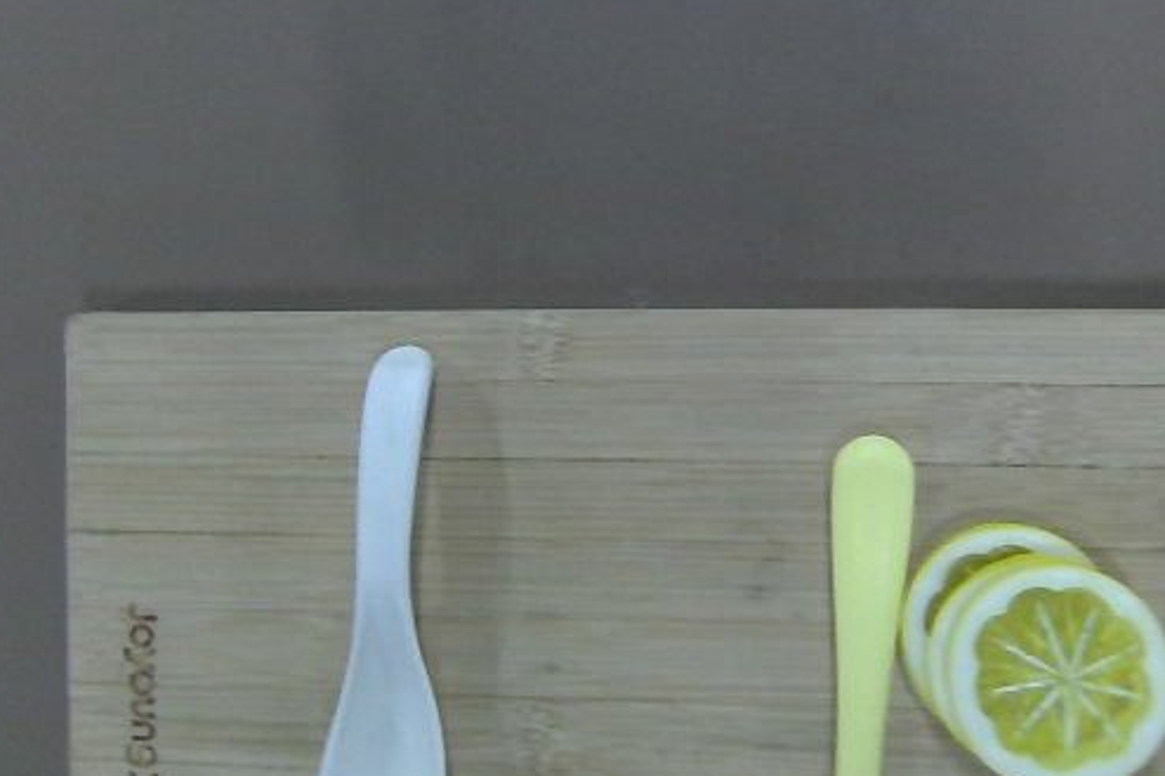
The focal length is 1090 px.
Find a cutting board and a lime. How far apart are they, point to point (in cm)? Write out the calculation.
Cutting board: at (621, 536), depth ≈ 30.6 cm
Lime: at (1050, 656), depth ≈ 28.1 cm
Difference in the image plane ≈ 11.5 cm
Depth difference = 30.6 − 28.1 = 2.5 cm
Straight-line distance = √(difference in the image plane² + depth difference²) = √(11.5² + 2.5²) = 11.8 cm
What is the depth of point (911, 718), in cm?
29.6
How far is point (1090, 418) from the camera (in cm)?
29.6
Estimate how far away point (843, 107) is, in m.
0.32
